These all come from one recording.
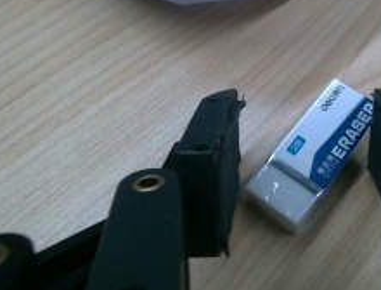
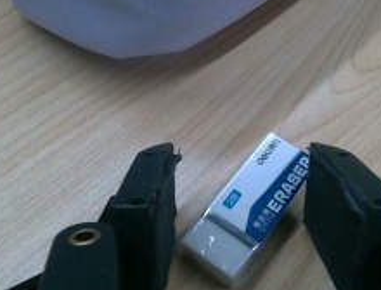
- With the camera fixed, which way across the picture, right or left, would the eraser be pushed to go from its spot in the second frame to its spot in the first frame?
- right
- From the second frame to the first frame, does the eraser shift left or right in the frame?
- right
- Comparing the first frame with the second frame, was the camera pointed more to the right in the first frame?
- no
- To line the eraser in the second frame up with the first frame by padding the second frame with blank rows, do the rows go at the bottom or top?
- bottom
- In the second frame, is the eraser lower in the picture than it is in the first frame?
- yes
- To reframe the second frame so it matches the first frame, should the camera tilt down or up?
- down
